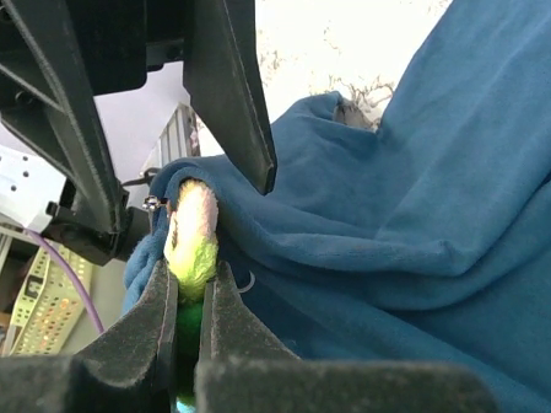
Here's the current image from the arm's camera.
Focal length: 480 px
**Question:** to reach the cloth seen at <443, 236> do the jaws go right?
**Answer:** Yes

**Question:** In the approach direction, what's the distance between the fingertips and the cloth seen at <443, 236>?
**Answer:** 4.9 cm

